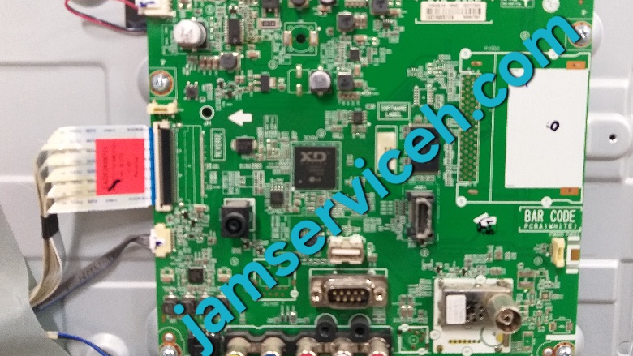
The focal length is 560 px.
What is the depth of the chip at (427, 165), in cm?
22.5
